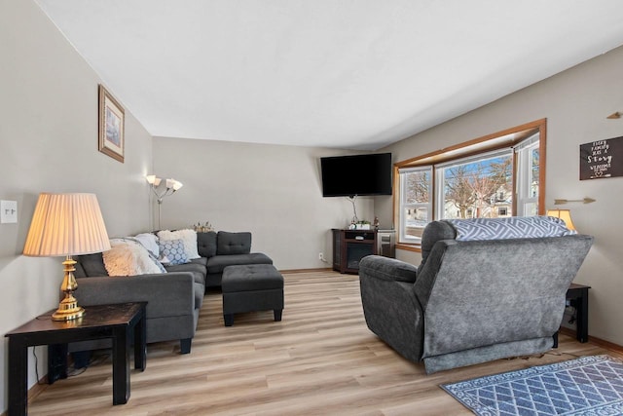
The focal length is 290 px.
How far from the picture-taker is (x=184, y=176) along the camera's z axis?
5.04 meters

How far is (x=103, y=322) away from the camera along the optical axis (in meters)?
1.65

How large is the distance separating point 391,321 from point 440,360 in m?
0.40

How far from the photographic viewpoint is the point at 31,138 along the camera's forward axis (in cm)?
176

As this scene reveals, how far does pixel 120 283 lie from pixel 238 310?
1.13m

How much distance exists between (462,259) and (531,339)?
3.65ft

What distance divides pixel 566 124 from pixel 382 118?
6.51 ft

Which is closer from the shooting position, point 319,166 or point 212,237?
point 212,237

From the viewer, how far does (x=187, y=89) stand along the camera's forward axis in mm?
3084

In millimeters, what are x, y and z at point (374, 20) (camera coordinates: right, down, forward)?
(431, -1283, 1996)

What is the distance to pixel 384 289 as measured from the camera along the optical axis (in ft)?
7.37

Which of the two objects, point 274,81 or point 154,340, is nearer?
point 154,340

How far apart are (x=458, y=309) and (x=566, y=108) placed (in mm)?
2264

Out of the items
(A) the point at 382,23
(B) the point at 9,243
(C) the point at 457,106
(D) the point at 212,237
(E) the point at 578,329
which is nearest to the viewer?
(B) the point at 9,243

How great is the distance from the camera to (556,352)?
7.59 feet

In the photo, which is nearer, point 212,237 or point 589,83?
point 589,83

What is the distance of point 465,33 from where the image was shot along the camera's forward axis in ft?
6.97

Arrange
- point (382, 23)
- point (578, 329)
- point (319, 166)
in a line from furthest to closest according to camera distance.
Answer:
point (319, 166) > point (578, 329) > point (382, 23)

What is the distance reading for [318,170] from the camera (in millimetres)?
5777

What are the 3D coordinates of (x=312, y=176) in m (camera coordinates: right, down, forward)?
(0.03, -0.61, 5.73)

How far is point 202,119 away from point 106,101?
128cm

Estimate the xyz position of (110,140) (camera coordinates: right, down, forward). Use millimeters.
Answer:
(-2059, -688, 2979)

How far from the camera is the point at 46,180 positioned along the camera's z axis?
1.91 m
